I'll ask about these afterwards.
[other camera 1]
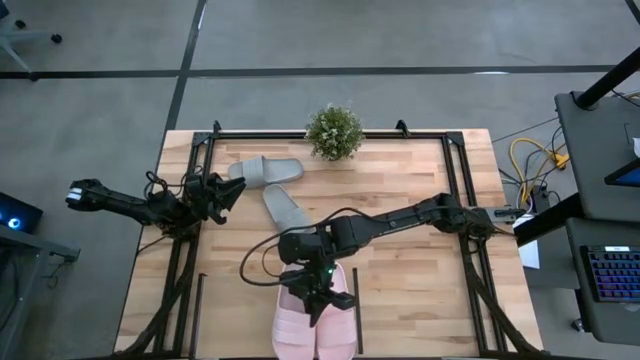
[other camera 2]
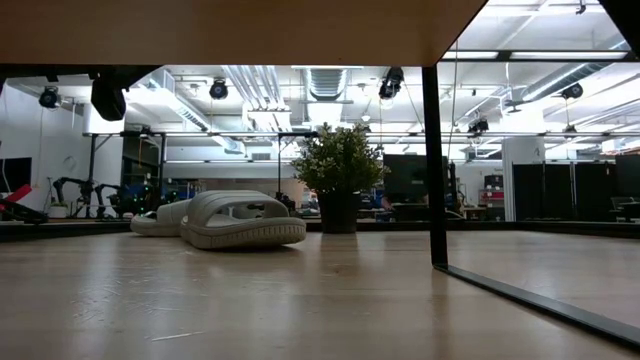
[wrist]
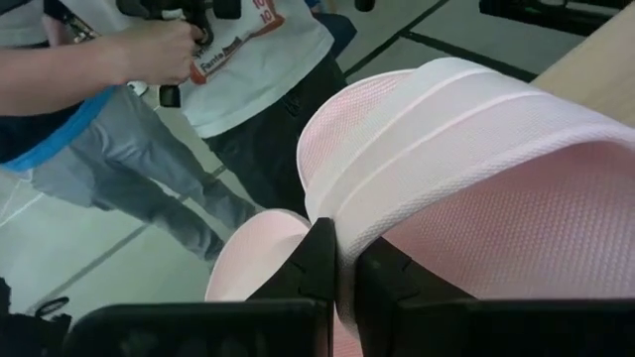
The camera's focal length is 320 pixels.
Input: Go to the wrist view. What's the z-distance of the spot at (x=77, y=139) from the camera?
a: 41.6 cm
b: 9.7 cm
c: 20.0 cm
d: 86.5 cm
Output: d
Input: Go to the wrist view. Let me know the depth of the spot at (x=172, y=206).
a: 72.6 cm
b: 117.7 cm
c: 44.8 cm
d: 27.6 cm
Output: b
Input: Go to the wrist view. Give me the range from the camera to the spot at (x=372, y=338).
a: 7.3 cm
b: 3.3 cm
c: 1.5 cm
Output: a
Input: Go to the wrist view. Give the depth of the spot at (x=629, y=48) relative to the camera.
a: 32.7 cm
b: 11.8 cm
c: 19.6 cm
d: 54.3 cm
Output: c
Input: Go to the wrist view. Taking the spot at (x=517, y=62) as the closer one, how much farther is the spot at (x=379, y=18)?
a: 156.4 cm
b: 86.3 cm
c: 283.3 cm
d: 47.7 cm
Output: b
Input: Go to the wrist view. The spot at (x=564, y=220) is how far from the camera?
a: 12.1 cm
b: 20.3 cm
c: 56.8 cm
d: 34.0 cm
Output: a
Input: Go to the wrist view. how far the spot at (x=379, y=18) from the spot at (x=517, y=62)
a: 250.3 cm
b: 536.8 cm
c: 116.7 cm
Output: c
